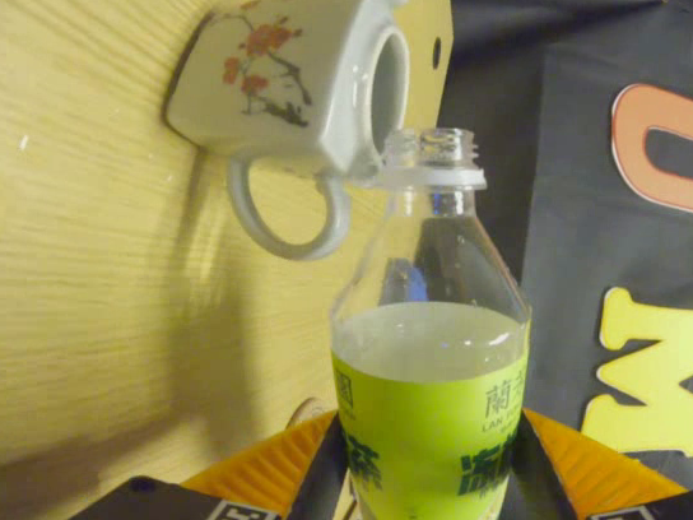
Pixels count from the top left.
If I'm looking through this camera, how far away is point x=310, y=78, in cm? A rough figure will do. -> 9 centimeters
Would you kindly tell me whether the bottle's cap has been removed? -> Yes, the bottle's cap is off.
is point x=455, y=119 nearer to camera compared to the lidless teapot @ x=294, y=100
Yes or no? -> No
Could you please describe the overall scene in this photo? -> A gripper with orange ridged fingers is holding a clear plastic bottle with a green label, partly filled with pale liquid. Behind it, a white ceramic vessel with a handle and a painted red-flower design stands on a light wooden surface. Beside that is a dark area with large orange and yellow letter shapes.
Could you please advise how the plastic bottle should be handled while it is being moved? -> Keep it upright and grip gently.
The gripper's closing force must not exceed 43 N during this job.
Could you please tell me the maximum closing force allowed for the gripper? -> 43 N
